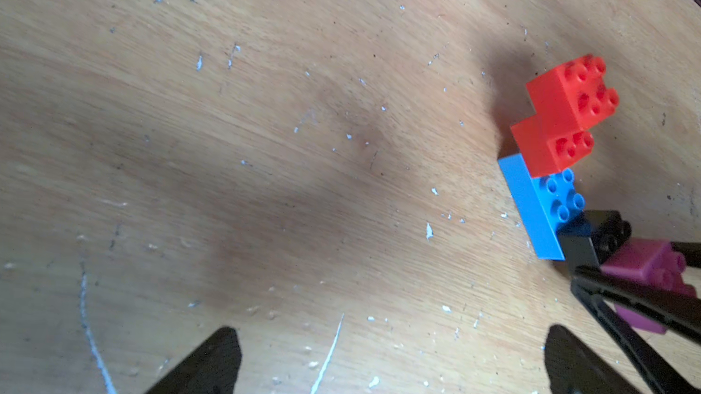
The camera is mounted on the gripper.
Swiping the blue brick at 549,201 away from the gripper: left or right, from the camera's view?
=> right
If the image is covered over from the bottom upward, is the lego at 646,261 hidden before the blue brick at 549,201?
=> yes
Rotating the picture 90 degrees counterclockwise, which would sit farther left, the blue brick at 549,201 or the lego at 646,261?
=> the blue brick
